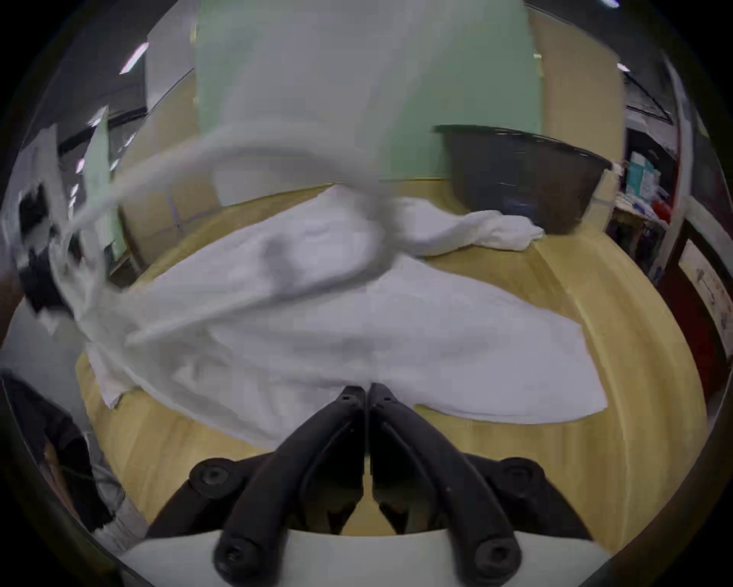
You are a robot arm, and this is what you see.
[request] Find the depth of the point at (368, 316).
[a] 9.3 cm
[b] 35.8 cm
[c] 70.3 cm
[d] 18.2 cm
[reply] [d]
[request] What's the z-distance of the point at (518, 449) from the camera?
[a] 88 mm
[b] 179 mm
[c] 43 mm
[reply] [a]
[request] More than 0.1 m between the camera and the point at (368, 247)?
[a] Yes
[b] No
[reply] [a]
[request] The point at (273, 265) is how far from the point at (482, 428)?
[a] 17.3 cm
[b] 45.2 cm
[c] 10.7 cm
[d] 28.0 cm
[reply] [d]
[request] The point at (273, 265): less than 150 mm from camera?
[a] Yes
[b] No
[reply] [b]
